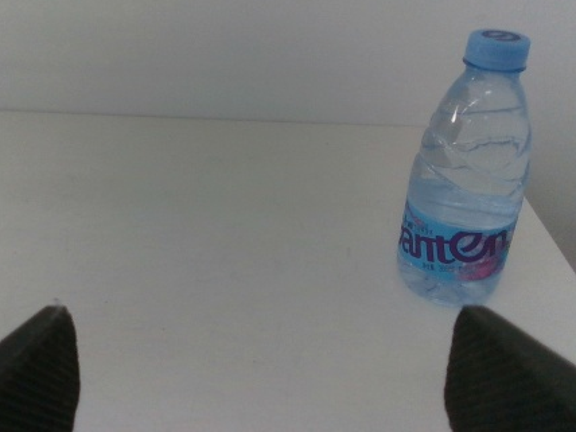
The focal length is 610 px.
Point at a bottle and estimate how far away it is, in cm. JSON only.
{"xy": [469, 171], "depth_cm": 34.7}
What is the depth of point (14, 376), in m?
0.090
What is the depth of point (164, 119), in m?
0.641
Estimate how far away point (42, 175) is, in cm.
52.1
